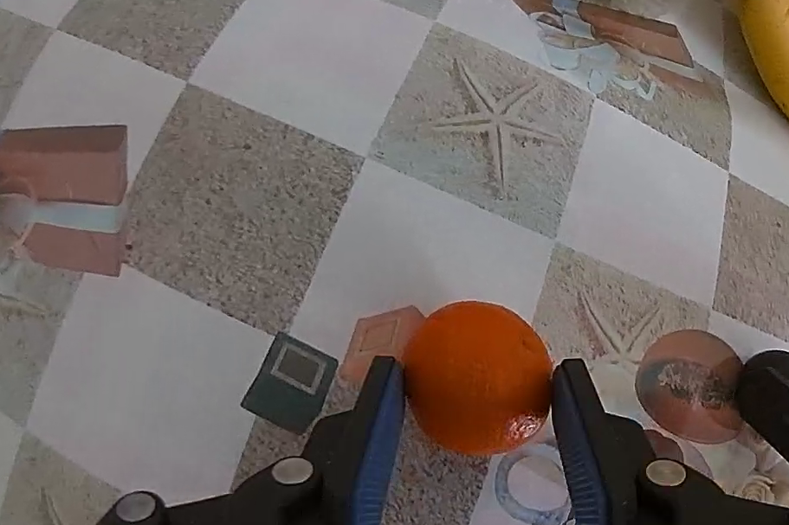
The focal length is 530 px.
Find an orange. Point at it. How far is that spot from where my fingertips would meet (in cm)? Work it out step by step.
Where the fingertips would meet: pixel (470, 369), depth ≈ 13.1 cm
Orange: pixel (479, 369), depth ≈ 12.6 cm
Ahead = object depth - fingertip depth = 12.6 - 13.1 = -0.5 cm
Right of the fingertips ≈ 0.2 cm
Down from the fingertips ≈ -0.1 cm
Straight-line distance = √(ahead² + right² + down²) = √((-0.5)² + 0.2² + (-0.1)²) = 0.5 cm
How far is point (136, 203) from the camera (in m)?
0.14
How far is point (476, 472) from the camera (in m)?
0.14
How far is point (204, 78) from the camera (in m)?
0.16
